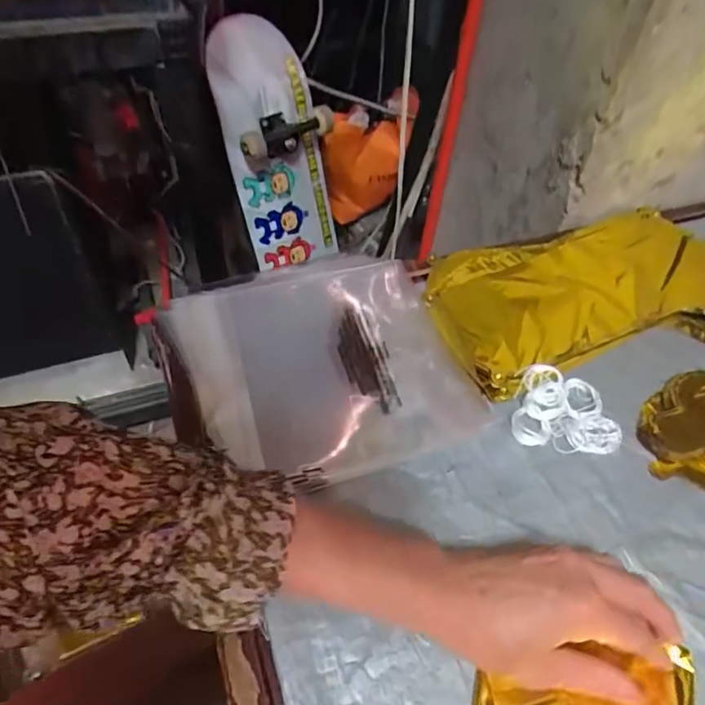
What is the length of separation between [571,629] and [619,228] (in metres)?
0.503

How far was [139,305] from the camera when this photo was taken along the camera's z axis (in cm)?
133.7

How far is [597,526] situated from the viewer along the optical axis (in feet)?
1.340

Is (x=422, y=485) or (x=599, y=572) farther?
(x=422, y=485)

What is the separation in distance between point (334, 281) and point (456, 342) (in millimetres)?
131

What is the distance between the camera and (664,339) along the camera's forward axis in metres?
0.550

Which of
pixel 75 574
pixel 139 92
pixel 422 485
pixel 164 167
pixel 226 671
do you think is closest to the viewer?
pixel 75 574

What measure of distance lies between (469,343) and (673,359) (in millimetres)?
201

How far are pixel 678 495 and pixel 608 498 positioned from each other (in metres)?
0.057

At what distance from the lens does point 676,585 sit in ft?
1.250

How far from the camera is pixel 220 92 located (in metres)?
0.881

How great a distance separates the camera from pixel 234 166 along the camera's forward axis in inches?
40.18

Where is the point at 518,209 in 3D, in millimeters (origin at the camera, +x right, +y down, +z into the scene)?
(221, -190, 724)

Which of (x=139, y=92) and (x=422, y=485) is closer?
(x=422, y=485)

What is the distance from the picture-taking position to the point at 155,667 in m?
0.850

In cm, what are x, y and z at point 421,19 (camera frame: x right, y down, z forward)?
(21.7, -104.9, 171.4)

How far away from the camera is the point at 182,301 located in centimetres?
50.0

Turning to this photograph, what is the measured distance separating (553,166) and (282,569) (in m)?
0.558

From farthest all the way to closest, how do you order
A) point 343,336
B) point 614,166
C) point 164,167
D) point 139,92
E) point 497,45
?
point 164,167 > point 139,92 > point 497,45 > point 614,166 > point 343,336

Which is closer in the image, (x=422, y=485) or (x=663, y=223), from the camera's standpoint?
(x=422, y=485)

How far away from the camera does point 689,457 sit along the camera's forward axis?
1.459 feet

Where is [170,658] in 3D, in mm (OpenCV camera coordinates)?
(-285, 481, 856)

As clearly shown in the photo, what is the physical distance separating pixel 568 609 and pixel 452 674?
0.280ft
